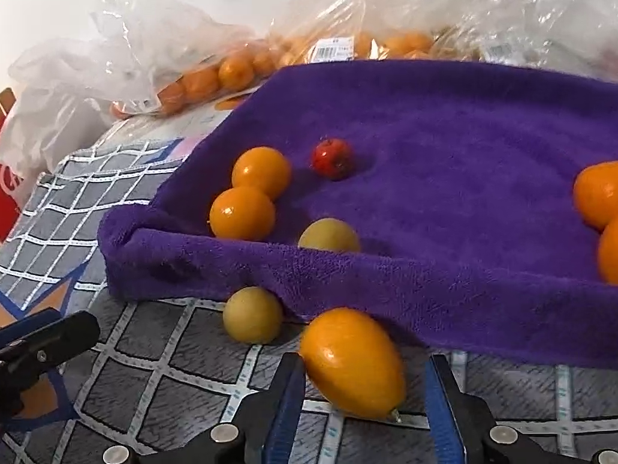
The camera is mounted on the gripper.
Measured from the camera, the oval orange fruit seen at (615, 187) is 14.1 cm away.
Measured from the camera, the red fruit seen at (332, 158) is 20.1 cm away.
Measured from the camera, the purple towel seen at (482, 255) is 16.2 cm away.
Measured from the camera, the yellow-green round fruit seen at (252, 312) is 14.1 cm away.
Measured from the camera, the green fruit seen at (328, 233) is 14.7 cm away.
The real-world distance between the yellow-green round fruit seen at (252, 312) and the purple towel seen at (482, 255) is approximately 10.3 cm.
